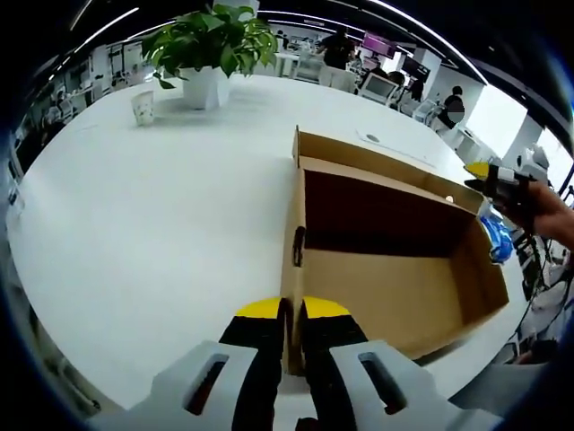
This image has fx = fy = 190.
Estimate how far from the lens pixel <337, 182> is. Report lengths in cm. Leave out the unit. 16.7
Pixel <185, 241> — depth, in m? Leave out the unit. 0.188
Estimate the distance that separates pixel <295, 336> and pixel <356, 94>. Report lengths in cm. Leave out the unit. 288.3
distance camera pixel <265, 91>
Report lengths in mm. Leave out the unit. 586
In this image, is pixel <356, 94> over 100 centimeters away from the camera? Yes
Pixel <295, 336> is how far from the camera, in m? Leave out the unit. 0.087
